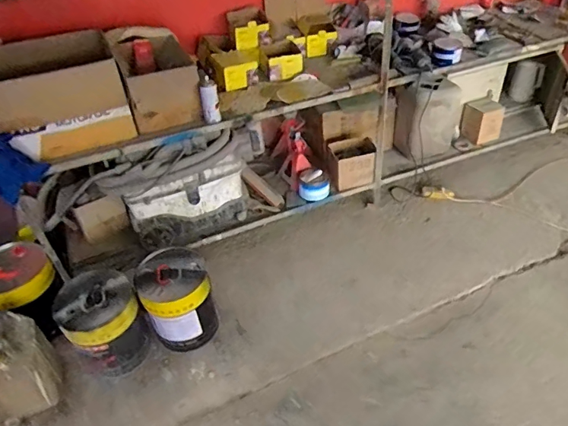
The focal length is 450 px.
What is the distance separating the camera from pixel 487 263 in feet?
6.936

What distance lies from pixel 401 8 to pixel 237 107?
1.120 metres

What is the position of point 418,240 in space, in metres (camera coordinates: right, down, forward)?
(0.686, 0.137, 2.283)

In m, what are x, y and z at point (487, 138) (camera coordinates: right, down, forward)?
(1.157, -0.422, 2.543)

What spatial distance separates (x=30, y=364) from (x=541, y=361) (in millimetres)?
1810

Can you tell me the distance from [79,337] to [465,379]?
4.420ft

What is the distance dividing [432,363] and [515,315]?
44.5cm

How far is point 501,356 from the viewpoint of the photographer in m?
1.707

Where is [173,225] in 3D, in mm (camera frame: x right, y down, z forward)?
(-473, 54, 1955)

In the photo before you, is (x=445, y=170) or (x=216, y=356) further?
(x=445, y=170)

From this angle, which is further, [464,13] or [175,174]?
[464,13]

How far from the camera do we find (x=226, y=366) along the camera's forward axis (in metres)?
1.726

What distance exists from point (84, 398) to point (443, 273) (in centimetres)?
158.4

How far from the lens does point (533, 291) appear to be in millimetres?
1929

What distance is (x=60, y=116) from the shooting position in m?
1.607

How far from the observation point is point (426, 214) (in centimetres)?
239.4

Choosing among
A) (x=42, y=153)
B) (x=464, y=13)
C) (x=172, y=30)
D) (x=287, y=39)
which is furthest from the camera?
(x=464, y=13)

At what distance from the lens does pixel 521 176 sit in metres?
2.571

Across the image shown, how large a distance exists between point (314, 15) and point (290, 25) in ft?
0.432

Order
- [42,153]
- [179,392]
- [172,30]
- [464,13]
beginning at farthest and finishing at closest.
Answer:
1. [464,13]
2. [172,30]
3. [179,392]
4. [42,153]

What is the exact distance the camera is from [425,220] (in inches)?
92.91

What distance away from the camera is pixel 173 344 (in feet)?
5.633

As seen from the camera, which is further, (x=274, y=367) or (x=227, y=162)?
(x=227, y=162)
